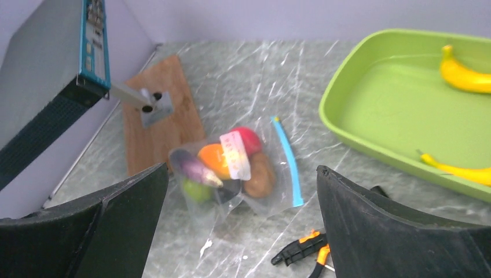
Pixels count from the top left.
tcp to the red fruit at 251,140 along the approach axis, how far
Approximately 23.3 centimetres
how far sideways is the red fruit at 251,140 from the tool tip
Right: 0.8 centimetres
